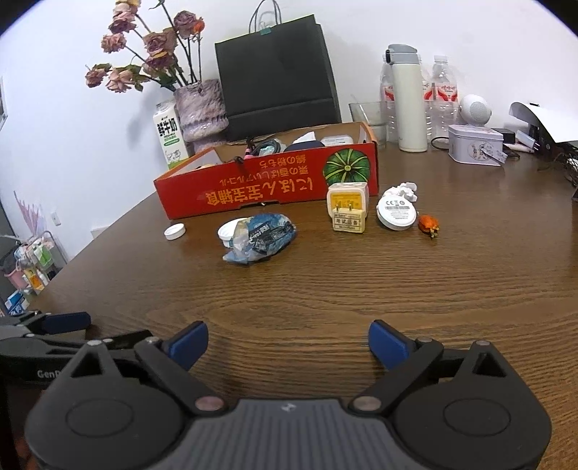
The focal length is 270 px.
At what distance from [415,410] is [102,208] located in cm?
131.5

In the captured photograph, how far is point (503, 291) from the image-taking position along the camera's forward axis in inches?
6.17

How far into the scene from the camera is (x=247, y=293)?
0.217 metres

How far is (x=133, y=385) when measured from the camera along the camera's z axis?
5.6cm

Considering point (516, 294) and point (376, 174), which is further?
point (376, 174)

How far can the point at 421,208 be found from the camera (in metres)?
0.280

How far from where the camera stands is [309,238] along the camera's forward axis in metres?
0.270

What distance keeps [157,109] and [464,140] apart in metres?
0.750

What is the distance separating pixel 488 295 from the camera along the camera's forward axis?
0.521ft

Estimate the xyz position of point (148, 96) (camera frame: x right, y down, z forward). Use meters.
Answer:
(-0.457, -0.529, 0.659)

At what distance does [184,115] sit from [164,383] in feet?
2.216

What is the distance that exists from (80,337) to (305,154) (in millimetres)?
328

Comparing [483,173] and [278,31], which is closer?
[483,173]

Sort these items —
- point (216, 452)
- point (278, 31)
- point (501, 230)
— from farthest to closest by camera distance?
point (278, 31) → point (501, 230) → point (216, 452)

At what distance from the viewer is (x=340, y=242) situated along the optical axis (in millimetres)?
254

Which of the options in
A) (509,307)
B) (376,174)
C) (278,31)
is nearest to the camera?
(509,307)

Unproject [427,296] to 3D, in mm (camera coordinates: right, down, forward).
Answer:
(99, 26, 174)

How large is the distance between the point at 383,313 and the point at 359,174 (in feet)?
0.651

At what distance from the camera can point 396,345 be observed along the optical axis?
101 mm

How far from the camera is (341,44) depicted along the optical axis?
1.588 ft

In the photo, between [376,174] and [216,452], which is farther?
[376,174]

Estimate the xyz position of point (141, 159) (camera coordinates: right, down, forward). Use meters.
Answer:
(-0.527, -0.360, 0.803)

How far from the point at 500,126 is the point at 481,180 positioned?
384mm
